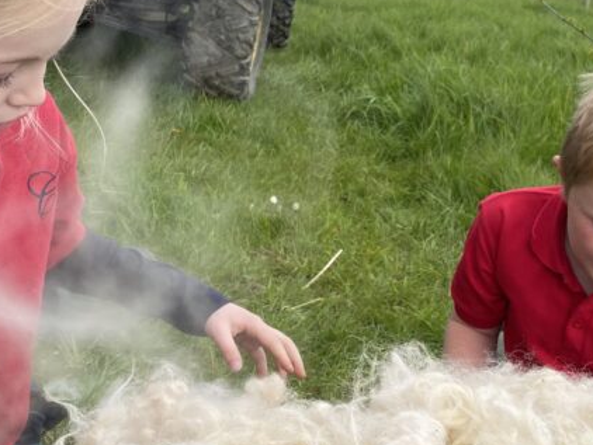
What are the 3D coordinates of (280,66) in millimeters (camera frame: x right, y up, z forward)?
(-108, 1057, 6882)

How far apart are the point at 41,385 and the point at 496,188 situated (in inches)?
86.2

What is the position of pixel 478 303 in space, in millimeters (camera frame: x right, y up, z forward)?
(446, -198, 2498)

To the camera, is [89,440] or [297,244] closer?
[89,440]

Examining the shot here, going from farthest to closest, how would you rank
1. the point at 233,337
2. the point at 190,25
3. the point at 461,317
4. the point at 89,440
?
1. the point at 190,25
2. the point at 461,317
3. the point at 233,337
4. the point at 89,440

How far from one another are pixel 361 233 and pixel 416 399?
8.53 ft

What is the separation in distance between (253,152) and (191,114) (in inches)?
20.5

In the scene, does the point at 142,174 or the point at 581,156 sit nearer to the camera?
the point at 581,156

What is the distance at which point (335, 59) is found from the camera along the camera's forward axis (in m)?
6.91

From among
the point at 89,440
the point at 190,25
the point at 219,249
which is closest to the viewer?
the point at 89,440

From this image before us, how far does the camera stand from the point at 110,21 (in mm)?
5305

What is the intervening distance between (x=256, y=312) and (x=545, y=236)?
1.16m

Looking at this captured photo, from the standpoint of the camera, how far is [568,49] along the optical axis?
277 inches

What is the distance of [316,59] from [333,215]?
3286 mm

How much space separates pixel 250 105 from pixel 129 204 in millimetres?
1829

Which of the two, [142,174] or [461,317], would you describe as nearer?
[461,317]

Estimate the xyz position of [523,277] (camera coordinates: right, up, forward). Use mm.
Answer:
(532, -128, 2377)

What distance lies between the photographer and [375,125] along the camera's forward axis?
5.15 m

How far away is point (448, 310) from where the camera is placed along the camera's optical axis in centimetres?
338

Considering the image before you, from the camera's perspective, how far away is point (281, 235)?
12.5 ft

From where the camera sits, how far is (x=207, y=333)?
1.93 meters

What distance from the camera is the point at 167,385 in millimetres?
1435

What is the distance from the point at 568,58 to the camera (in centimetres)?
658
